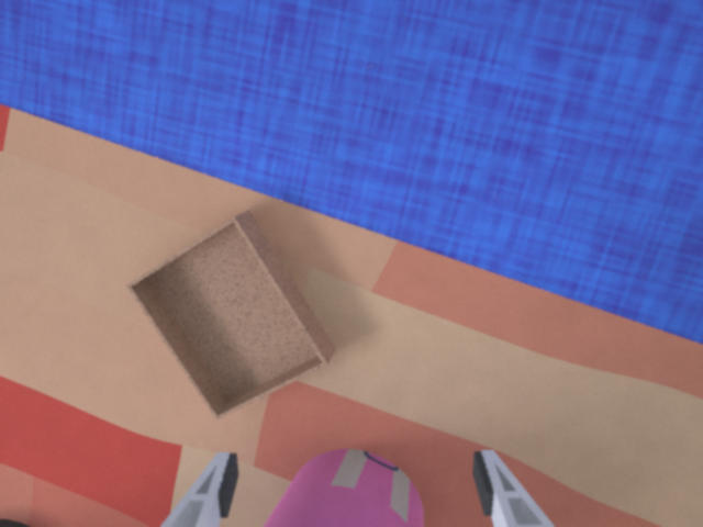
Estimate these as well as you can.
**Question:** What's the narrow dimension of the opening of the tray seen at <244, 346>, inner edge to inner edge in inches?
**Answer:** 2 in

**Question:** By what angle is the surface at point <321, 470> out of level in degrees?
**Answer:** 85°

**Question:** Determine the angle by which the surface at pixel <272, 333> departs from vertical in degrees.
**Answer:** 90°

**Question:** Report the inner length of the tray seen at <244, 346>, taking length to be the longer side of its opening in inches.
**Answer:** 3 in

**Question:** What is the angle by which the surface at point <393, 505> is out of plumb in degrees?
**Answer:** 4°

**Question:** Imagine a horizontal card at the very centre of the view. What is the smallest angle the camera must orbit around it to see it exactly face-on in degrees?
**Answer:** 19°

